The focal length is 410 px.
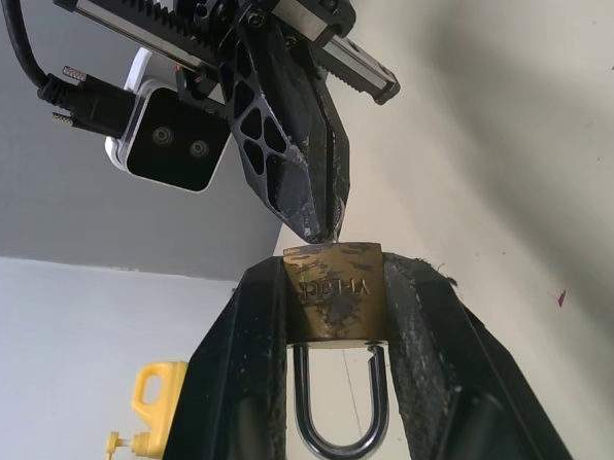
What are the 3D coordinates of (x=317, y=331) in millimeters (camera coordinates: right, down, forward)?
(2, 22, 88)

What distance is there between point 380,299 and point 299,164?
0.041 m

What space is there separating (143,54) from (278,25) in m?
0.055

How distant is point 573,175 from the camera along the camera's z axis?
0.161m

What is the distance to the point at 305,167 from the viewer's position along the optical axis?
0.105 m

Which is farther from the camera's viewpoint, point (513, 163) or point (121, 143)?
point (513, 163)

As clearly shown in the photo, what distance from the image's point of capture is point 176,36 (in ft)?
0.428

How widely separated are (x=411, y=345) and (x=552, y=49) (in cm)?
17.3

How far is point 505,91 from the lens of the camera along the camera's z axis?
8.15 inches

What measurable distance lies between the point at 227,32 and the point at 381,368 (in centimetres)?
11.2

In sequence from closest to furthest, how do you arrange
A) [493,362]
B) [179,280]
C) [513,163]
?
[493,362]
[513,163]
[179,280]

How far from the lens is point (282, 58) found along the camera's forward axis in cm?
11.7

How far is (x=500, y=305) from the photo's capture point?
189mm

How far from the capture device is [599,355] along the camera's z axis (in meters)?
0.141

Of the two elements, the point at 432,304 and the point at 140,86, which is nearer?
the point at 432,304

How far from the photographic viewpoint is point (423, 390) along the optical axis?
6.7 centimetres

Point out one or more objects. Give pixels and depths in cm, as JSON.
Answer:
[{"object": "brass padlock", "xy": [334, 291], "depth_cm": 9.0}]

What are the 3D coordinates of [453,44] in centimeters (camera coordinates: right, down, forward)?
(9.4, -12.0, 26.0)
